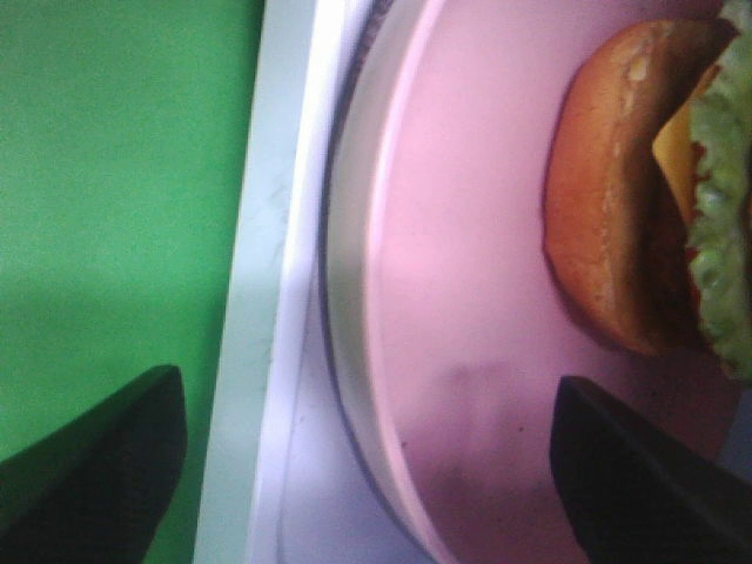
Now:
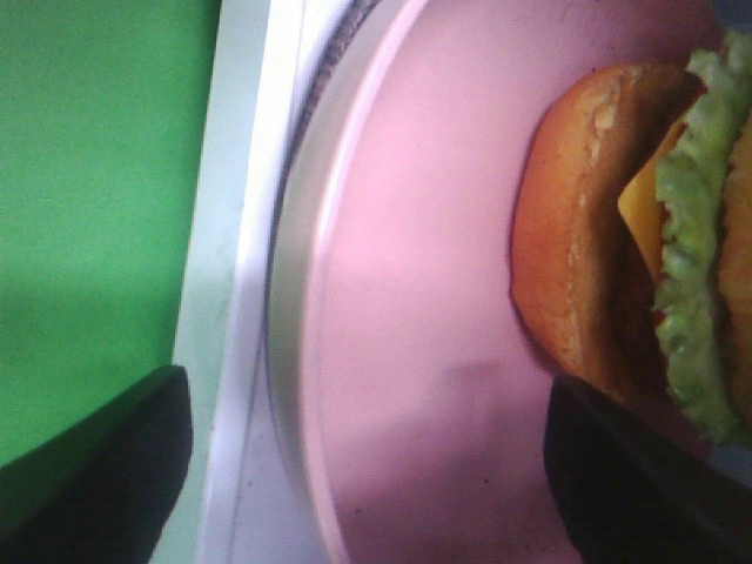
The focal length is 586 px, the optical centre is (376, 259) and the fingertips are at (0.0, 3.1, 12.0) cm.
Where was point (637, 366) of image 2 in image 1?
[667, 314]
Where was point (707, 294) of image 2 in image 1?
[738, 231]
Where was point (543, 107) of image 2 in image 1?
[576, 63]
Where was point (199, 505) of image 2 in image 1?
[255, 454]
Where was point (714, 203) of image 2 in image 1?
[747, 142]
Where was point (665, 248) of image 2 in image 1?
[699, 185]
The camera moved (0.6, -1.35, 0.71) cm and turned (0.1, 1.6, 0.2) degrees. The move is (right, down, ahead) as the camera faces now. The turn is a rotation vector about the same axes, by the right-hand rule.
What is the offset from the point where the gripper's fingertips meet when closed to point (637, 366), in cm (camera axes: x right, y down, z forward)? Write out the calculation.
In image 1: (667, 314)
Lens distortion: small
Without the rotation = (667, 314) rotated by (-0.1, -1.6, -0.2) degrees = (647, 313)
Shift in y = 313 − 366 = -53 px
Pixels from centre = 313 − 259 = 54 px
Depth = (focal length × move down − pixels from centre × move ahead) / shift = (586 × (-1.35) − 54 × 0.71) / (-53) = (-791.1 − 38.34) / (-53) = -829.44 / (-53) = 15.6 cm
Right of the camera = (x − centre x) × depth / focal length = (637 − 376) × 15.6 / 586 = 6.9 cm
Down from the camera = (y − centre y) × depth / focal length = (366 − 259) × 15.6 / 586 = 2.8 cm
From the fingertips = (right, down, depth) − fingertips = (6.9, 2.8, 15.6) − (0.0, 3.1, 12.0) = (6.9, -0.3, 3.6) cm
Would the fingertips close on that exact spot? no
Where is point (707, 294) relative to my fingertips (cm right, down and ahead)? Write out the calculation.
In image 1: (738, 231)
Lens distortion: small
Without the rotation = (738, 231) rotated by (-0.1, -1.6, -0.2) degrees = (716, 231)
Shift in y = 231 − 294 = -63 px
Pixels from centre = 231 − 259 = -28 px
Depth = (focal length × move down − pixels from centre × move ahead) / shift = (586 × (-1.35) − (-28) × 0.71) / (-63) = (-791.1 − (-19.88)) / (-63) = -771.22 / (-63) = 12.2 cm
Right of the camera = (x − centre x) × depth / focal length = (707 − 376) × 12.2 / 586 = 6.9 cm
Down from the camera = (y − centre y) × depth / focal length = (294 − 259) × 12.2 / 586 = 0.7 cm
From the fingertips = (right, down, depth) − fingertips = (6.9, 0.7, 12.2) − (0.0, 3.1, 12.0) = (6.9, -2.4, 0.2) cm
Would the fingertips close on that exact spot? no
